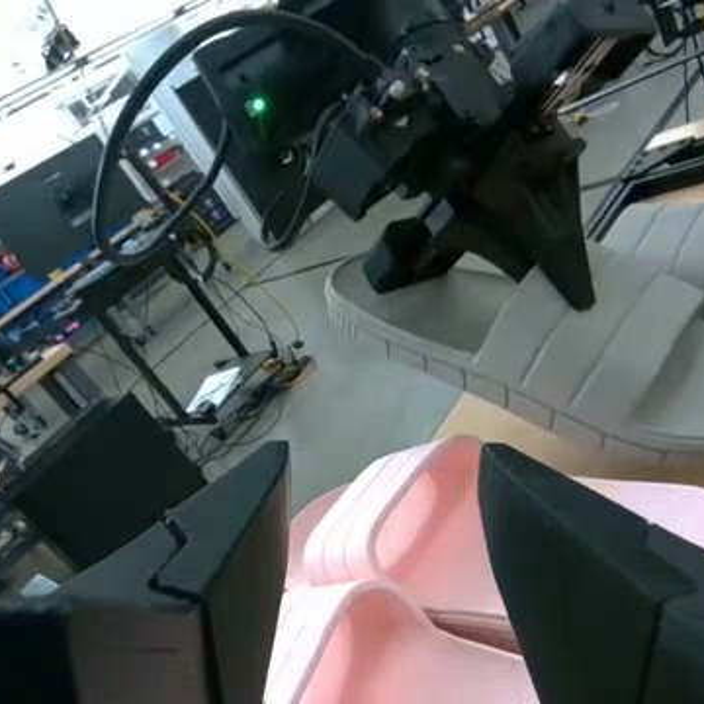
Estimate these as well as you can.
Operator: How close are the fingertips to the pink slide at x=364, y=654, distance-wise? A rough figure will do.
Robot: approx. 19 centimetres
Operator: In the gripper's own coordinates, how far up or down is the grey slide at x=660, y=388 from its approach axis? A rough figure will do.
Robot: down 6 centimetres
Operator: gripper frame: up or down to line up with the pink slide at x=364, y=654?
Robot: down
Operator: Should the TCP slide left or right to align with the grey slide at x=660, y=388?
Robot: right
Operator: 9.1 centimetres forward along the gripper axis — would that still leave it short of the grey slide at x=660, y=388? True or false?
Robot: true
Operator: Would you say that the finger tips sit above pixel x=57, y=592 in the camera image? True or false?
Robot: true
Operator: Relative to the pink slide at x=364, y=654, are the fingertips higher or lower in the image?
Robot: higher
